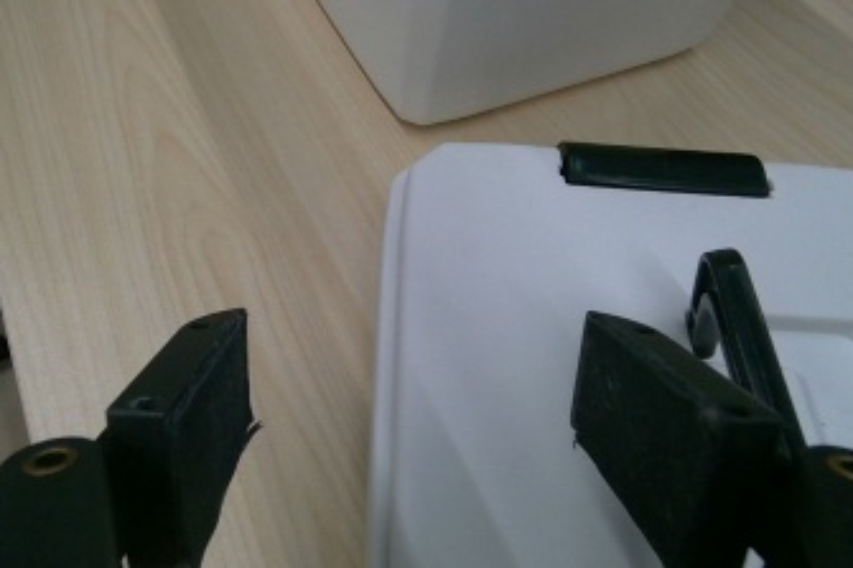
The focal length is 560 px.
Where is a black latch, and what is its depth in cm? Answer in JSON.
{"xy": [663, 171], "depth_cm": 17.9}
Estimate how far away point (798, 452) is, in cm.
6.6
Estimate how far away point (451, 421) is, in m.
0.142
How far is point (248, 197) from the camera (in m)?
0.204
